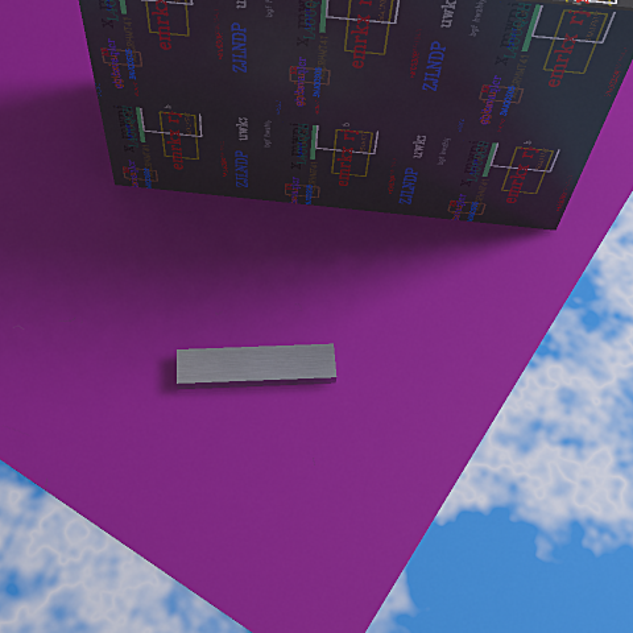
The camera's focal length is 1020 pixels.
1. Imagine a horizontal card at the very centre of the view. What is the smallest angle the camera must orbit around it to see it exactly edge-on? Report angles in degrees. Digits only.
60
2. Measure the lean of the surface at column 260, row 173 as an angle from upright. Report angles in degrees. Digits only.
0
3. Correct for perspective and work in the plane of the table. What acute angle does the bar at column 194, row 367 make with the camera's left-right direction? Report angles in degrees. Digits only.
4
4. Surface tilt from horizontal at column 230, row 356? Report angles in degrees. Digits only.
0
